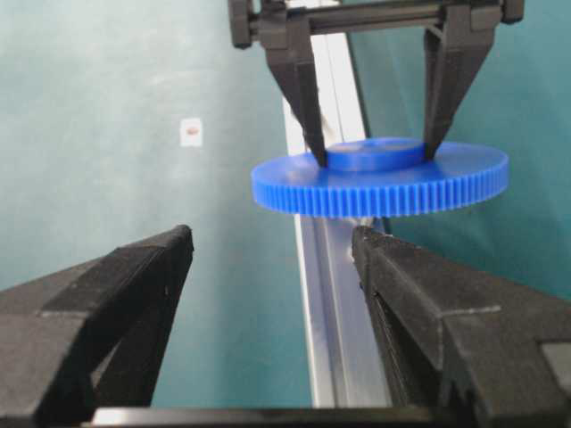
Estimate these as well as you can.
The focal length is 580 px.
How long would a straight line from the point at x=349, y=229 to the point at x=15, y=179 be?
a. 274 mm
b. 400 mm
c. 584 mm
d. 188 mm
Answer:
a
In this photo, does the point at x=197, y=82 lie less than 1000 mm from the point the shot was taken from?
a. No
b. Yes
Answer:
b
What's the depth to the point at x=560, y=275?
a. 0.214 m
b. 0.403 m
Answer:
b
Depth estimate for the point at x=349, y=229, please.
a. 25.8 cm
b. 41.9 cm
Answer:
b
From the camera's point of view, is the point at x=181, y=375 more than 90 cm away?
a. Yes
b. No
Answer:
b
